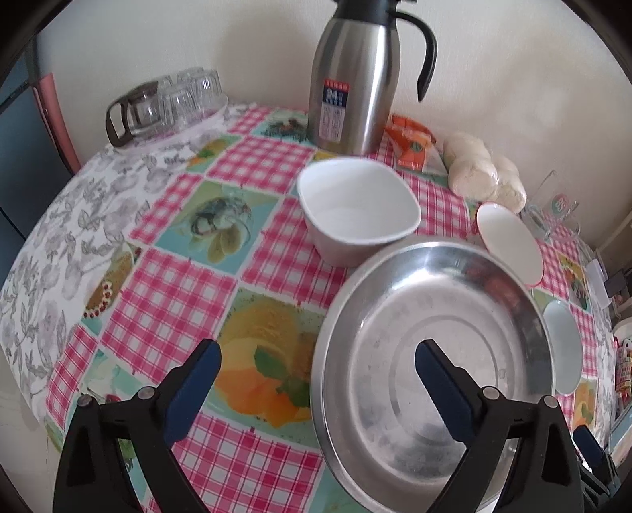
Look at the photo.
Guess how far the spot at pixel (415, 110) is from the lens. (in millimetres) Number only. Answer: 405
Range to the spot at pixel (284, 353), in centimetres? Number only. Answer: 19.5
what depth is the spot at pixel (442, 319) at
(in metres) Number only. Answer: 0.190
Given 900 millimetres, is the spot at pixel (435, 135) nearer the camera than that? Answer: Yes.
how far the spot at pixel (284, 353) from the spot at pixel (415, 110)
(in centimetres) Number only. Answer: 48.9
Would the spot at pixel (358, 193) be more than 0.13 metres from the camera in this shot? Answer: Yes.
